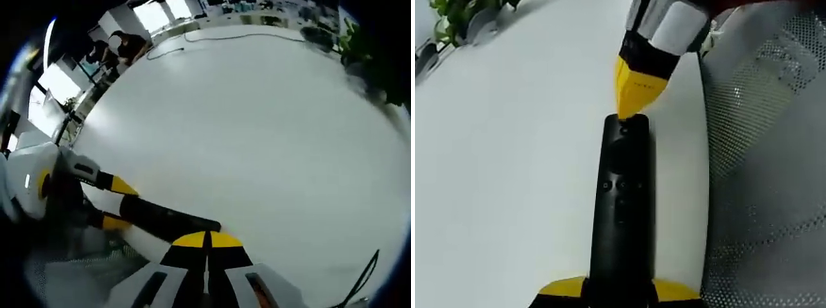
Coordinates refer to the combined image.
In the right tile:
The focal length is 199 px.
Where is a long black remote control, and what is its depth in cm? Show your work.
Position in the image: (621, 211)
Opposite edges: (594, 209), (654, 217)
Apparent span = sqrt((654 - 594)^2 + (217 - 209)^2) = 61 px
Physical span ≈ 4.2 cm
Depth = focal length * physical span / apparent span = 199 * 4.2 / 61 = 13.7 cm
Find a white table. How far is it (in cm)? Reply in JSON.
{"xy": [499, 173], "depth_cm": 15.8}
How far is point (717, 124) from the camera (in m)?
0.167
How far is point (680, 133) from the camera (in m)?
0.169
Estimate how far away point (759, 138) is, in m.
0.120
